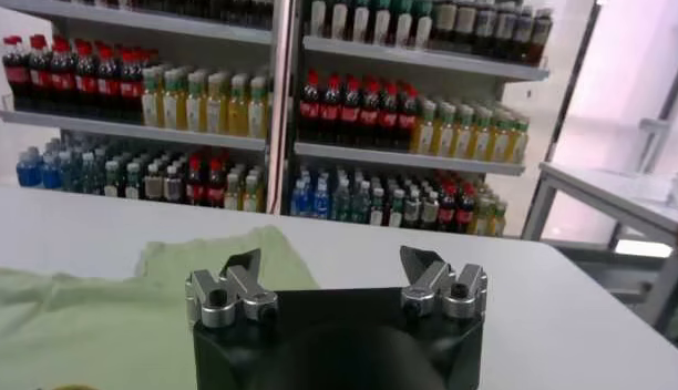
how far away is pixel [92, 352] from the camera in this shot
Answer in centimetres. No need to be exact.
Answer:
27 cm
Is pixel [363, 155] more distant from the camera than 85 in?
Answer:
No
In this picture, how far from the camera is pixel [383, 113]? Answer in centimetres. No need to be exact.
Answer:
133 cm
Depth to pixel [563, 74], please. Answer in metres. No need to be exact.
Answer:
1.26 m
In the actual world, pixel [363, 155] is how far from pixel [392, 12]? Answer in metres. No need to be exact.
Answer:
0.49 m
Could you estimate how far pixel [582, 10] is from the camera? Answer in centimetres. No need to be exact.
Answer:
120 cm
